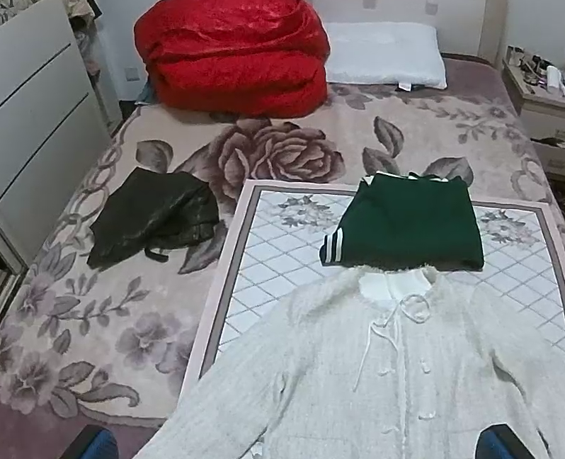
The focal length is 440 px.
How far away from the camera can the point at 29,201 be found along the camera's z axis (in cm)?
167.2

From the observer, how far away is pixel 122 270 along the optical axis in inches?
27.31

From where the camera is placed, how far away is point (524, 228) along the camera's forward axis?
719 mm

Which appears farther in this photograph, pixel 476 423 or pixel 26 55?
pixel 26 55

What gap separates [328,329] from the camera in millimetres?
574

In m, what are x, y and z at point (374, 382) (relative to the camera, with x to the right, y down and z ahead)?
(0.117, 0.193, 0.527)

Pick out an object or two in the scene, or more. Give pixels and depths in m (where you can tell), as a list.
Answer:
- quilted mat (263, 273): 0.667 m
- nightstand (564, 125): 1.539 m
- folded green garment (405, 234): 0.670 m
- white fuzzy jacket (384, 387): 0.523 m
- black garment (153, 224)
- red quilt (235, 47): 1.051 m

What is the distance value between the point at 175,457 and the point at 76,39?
7.022 feet

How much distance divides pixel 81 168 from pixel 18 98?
0.567 metres

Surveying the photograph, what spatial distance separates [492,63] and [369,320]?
1626 millimetres

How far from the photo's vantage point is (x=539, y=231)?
28.13 inches

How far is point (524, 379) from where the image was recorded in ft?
1.673

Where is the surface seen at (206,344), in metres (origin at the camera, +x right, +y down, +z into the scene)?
(-0.104, 0.155, 0.578)

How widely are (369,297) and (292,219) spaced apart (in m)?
0.206

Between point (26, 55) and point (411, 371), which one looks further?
point (26, 55)

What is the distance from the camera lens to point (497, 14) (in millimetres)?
1553

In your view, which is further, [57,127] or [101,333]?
[57,127]

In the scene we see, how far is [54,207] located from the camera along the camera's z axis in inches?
72.60
